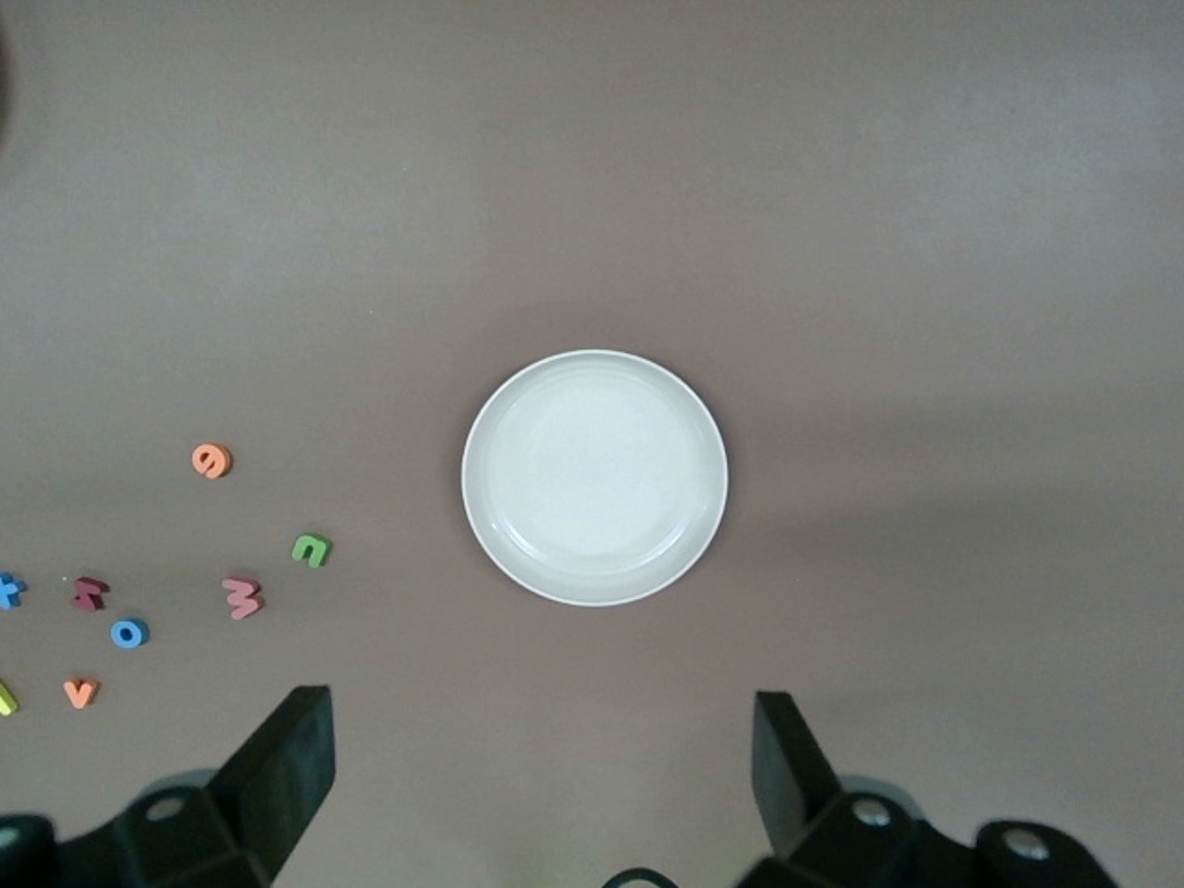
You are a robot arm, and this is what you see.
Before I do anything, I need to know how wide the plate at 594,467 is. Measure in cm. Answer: 19.8 cm
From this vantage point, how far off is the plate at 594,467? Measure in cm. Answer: 55.4 cm
